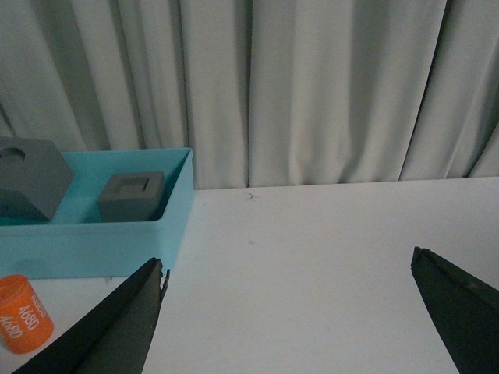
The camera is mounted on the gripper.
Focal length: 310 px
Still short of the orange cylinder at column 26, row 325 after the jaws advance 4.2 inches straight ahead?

Yep.

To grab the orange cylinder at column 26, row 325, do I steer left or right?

For the orange cylinder at column 26, row 325, it's left.

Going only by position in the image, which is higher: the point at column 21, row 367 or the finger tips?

In the image, the finger tips appear higher than the point at column 21, row 367.

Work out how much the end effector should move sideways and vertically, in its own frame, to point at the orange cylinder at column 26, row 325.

It's 10.0 inches to the left and 9.0 inches down.

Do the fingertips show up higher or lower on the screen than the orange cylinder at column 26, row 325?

The fingertips are higher in the frame.

